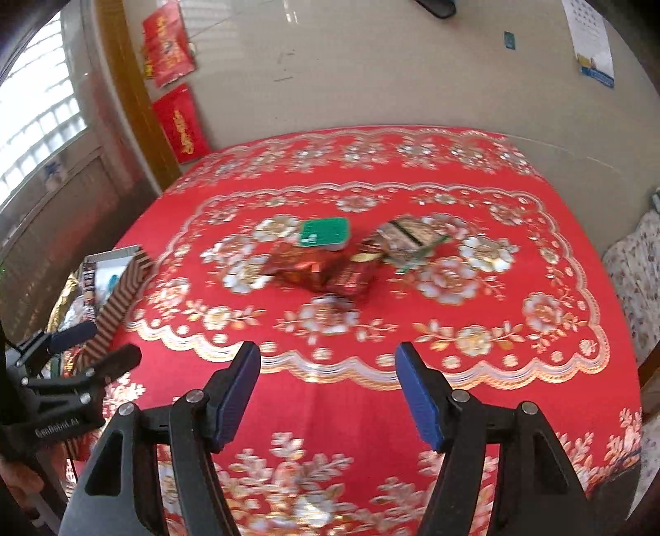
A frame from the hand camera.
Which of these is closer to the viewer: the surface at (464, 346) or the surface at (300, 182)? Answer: the surface at (464, 346)
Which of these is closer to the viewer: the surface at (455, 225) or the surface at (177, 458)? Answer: the surface at (177, 458)
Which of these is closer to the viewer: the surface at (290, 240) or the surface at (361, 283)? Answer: the surface at (361, 283)
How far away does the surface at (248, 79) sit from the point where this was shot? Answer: ~484 millimetres
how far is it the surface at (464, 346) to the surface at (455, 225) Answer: ~149 millimetres
